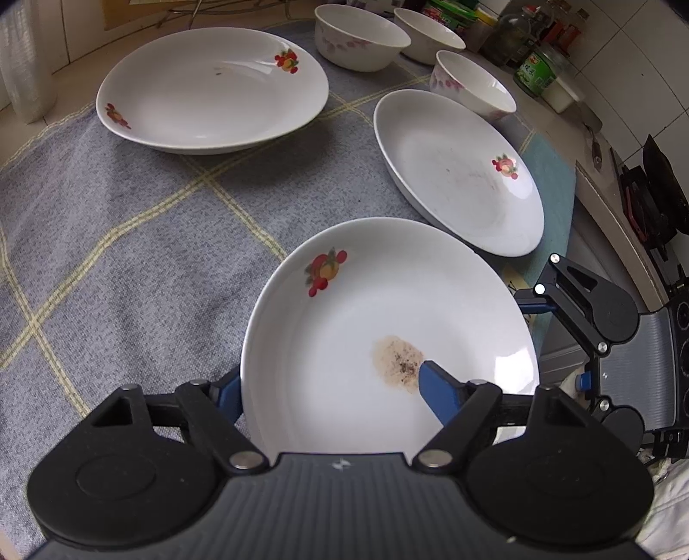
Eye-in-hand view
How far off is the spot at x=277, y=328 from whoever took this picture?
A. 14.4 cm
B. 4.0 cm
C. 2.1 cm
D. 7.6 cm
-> A
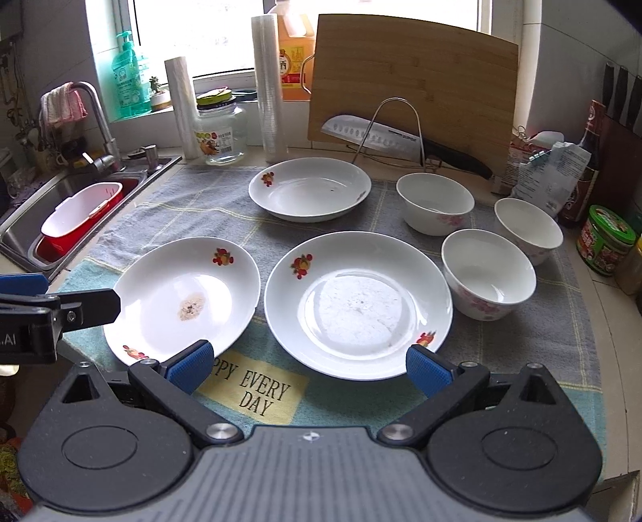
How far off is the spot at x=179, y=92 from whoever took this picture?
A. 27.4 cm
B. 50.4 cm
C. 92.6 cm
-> B
